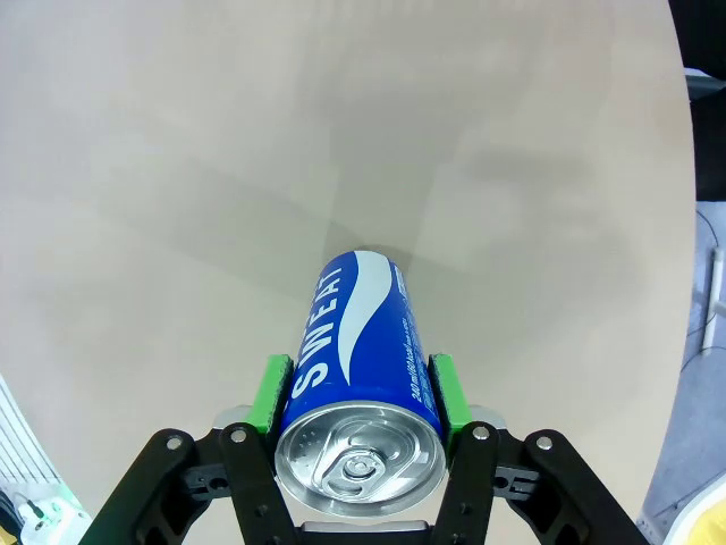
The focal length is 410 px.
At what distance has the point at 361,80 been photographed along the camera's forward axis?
0.208 meters

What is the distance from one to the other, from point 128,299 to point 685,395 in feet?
7.199

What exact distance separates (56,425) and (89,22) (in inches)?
12.05

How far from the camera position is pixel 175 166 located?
0.212 m

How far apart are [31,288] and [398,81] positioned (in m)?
0.283

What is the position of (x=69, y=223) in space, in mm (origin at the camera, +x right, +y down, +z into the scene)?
(-190, -37, 213)

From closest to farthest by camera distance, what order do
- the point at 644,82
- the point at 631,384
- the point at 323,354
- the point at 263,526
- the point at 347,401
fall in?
the point at 263,526 → the point at 347,401 → the point at 323,354 → the point at 644,82 → the point at 631,384

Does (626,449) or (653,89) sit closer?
(653,89)

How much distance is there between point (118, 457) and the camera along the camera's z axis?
27.0 centimetres

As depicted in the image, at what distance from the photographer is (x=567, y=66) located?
0.213m

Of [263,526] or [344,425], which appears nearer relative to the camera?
[263,526]

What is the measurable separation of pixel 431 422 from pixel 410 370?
0.020 meters

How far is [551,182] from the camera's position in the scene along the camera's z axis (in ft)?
0.774

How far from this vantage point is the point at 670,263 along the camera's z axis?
0.865 feet

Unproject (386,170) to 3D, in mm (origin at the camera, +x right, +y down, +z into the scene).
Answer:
(12, -62, 225)

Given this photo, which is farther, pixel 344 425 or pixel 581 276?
pixel 581 276

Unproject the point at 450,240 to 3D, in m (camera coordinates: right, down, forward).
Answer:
(0.052, -0.024, 0.241)

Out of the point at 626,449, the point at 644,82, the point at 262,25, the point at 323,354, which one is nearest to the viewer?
the point at 323,354

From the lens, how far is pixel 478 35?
0.204m

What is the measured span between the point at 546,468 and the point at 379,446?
1.85 inches

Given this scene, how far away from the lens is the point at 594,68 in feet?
0.702

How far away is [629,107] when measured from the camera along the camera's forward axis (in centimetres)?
22.3

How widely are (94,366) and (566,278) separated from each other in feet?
1.109
